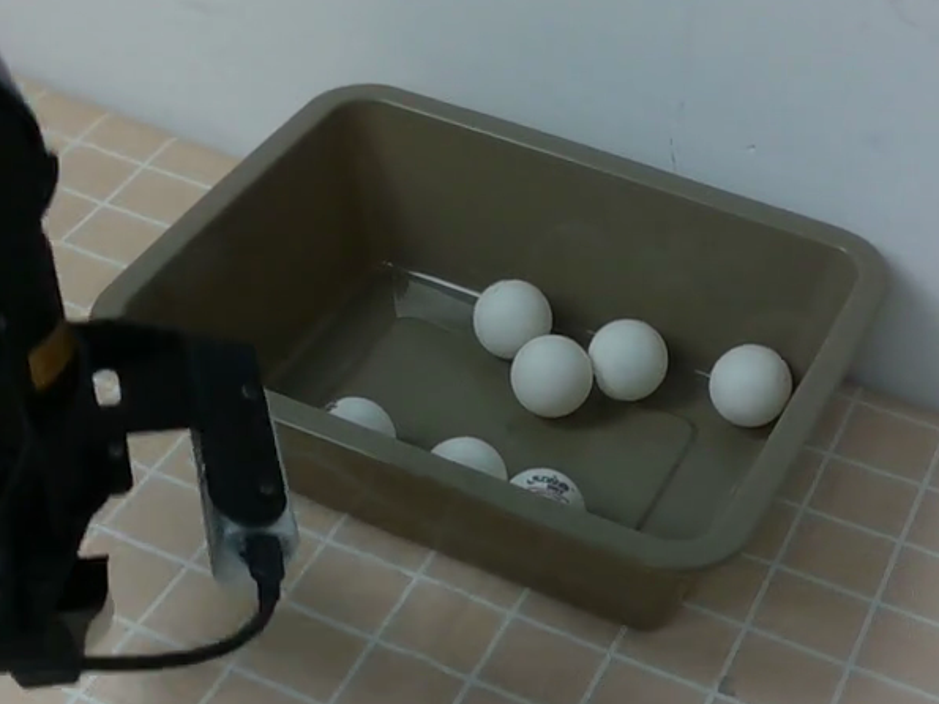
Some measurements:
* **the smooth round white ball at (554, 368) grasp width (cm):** 4
